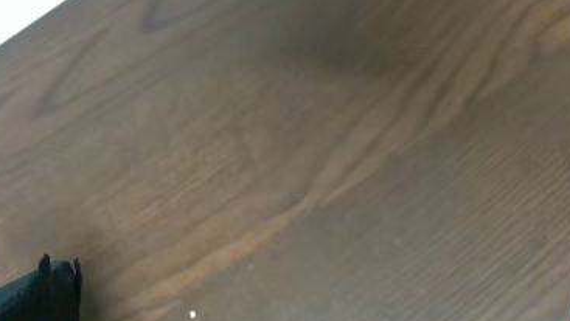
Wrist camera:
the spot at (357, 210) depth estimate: 41 centimetres
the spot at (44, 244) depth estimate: 48 centimetres
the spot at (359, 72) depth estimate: 44 centimetres
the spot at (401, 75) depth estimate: 43 centimetres
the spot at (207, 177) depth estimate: 46 centimetres
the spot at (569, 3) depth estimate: 40 centimetres
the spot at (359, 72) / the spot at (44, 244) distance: 33 centimetres
